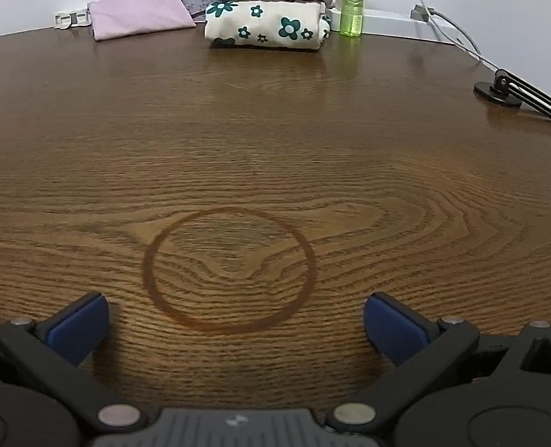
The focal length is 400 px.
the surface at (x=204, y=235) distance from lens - 19.3 cm
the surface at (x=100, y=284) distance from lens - 16.3 cm
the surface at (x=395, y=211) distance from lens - 21.6 cm
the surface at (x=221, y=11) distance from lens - 41.6 cm
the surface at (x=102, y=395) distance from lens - 6.1 cm
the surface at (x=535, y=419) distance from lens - 5.0 cm
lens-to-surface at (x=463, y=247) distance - 19.5 cm
